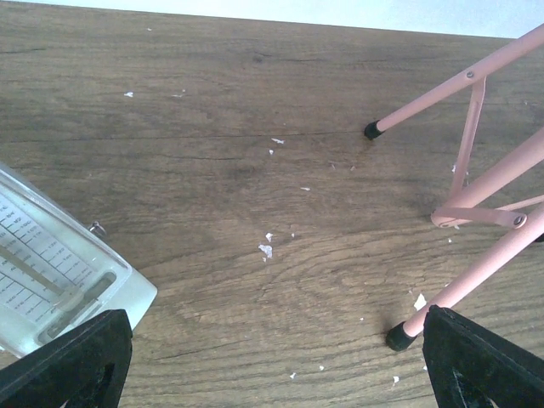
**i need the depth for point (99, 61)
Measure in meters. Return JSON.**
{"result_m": 0.410}

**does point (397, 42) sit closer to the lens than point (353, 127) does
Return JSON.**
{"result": false}

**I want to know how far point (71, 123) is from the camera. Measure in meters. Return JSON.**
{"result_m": 0.360}

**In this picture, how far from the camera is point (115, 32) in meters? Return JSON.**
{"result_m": 0.440}

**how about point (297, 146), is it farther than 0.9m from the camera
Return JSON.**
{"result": false}

